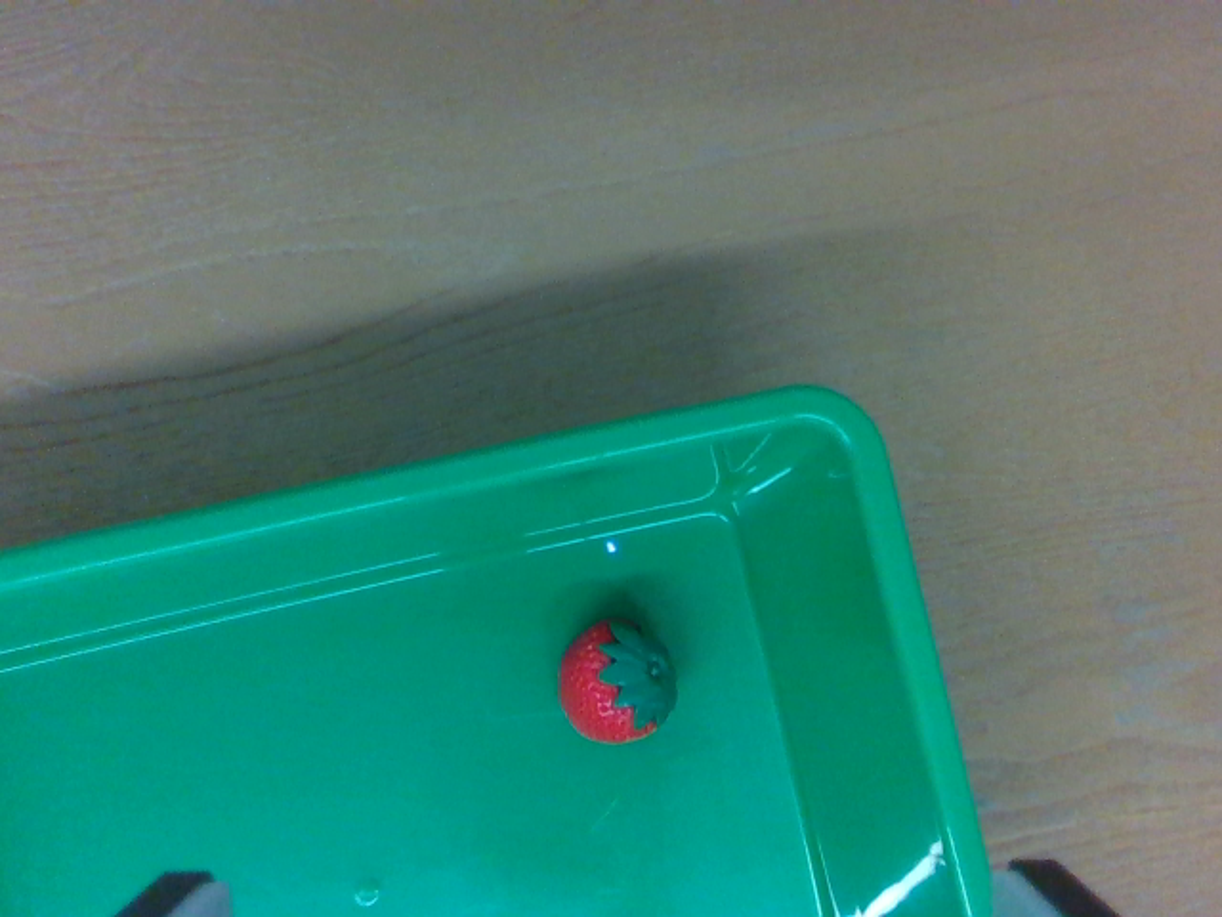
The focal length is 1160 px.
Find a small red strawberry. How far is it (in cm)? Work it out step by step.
Position in the image: (617, 673)
Edge pixels: (573, 642), (656, 725)
Apparent size = √((656 - 573)² + (725 - 642)²) = 117 px
Real size ≈ 4.3 cm
Depth = focal length × real size / apparent size = 1160 × 4.3 / 117 = 42.6 cm
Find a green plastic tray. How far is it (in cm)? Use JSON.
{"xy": [287, 692], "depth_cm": 45.6}
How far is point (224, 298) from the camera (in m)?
0.468
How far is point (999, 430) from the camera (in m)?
0.483
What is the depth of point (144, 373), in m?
0.464
